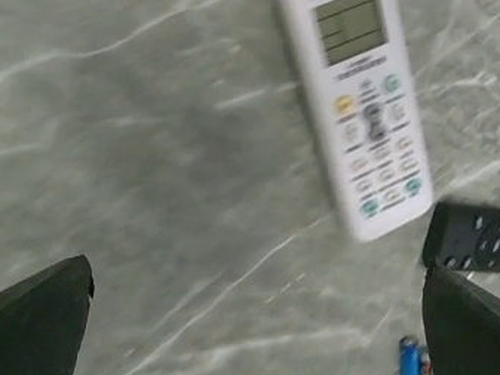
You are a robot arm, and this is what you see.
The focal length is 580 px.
### If the picture were rotated 90 degrees to the left, would the black remote sit above or below the blue battery near column 410, row 368?
above

### In a vertically flipped version of this photo, is the black remote on the right or left?
right

### After spinning the image a half circle, would the blue battery near column 410, row 368 lie right or left of centre?
left

